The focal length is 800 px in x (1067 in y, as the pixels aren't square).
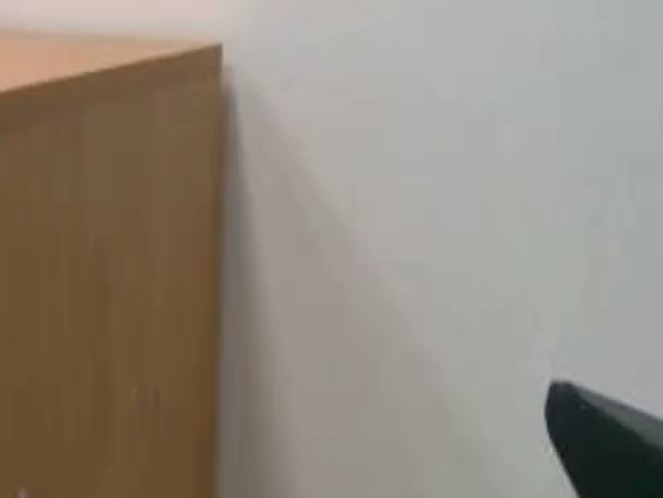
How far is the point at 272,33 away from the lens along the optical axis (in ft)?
2.040

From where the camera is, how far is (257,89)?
24.86 inches

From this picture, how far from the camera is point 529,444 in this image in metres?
0.638

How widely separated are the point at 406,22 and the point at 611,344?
0.225 metres

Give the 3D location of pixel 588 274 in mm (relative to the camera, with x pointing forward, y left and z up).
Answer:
(608, -174, -15)

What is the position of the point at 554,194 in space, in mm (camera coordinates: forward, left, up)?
(603, -149, 27)

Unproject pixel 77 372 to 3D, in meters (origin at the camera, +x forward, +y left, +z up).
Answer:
(0.427, 0.142, -0.051)

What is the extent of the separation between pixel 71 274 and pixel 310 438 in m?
0.314

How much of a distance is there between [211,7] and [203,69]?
63mm

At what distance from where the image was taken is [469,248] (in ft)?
2.037

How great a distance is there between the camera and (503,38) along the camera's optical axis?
1.940 feet

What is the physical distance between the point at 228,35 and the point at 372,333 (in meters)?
0.208

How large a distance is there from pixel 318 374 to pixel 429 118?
0.175 meters

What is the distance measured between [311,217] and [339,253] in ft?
0.099

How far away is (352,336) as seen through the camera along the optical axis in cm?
65.2

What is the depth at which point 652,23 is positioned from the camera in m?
0.573

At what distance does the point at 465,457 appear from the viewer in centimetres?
65.1

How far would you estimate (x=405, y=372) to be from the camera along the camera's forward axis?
0.648m
